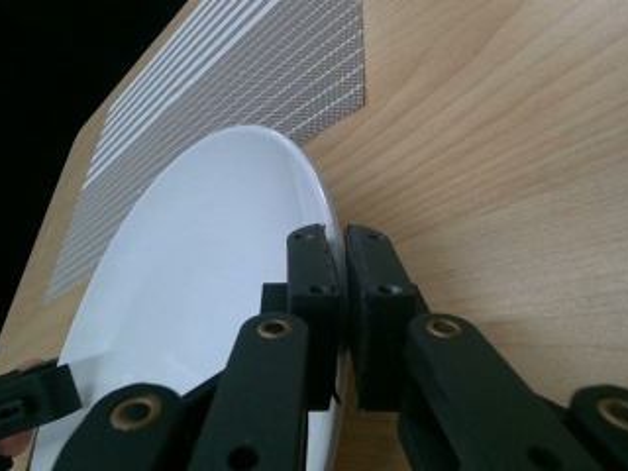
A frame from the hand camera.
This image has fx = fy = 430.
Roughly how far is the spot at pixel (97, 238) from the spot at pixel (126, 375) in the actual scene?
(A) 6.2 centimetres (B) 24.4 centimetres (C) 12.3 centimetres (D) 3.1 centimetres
(B)
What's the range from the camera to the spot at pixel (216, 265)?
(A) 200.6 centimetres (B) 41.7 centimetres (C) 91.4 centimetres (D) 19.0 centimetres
(D)
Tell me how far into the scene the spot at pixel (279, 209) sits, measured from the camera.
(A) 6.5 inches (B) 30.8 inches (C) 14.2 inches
(A)
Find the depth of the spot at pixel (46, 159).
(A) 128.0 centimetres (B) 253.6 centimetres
(A)
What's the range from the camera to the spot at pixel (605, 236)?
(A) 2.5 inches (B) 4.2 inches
(B)
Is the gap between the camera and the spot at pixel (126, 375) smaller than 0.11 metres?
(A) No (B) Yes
(A)
